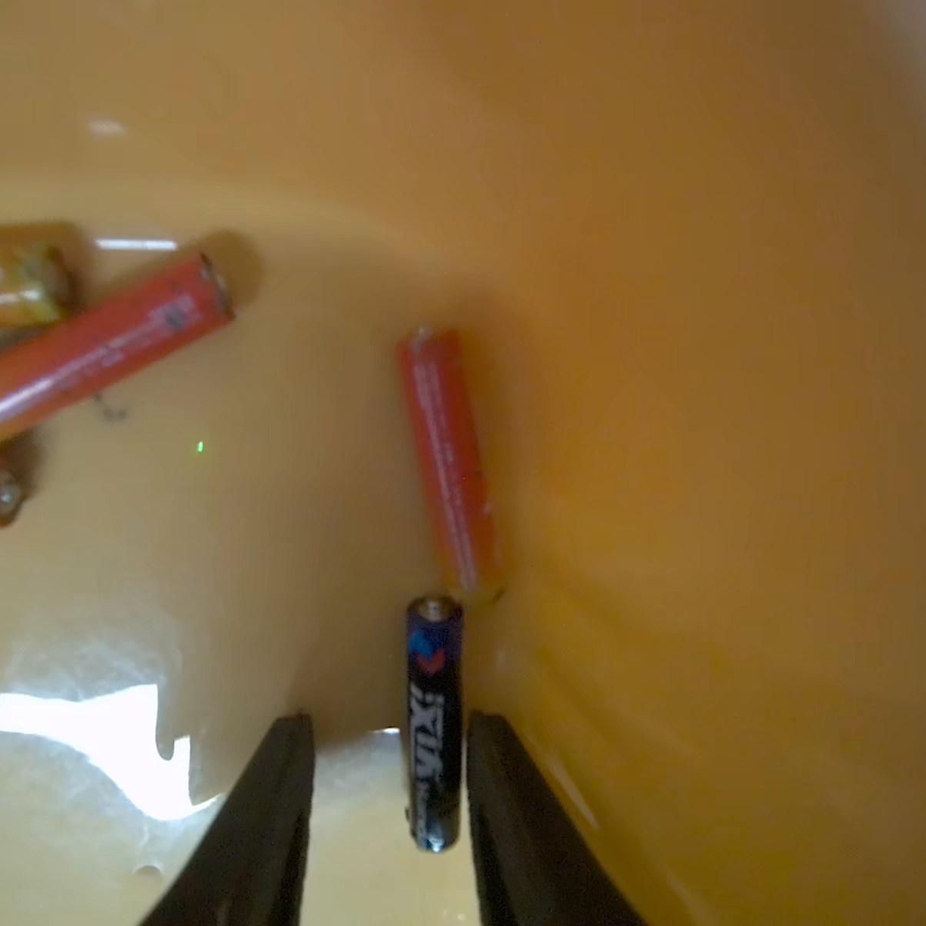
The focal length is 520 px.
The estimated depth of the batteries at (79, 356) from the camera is 7.4 cm.
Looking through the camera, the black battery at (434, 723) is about 8.9 cm away.
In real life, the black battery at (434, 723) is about 4.5 cm long.
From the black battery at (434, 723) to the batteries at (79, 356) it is 7.8 cm.
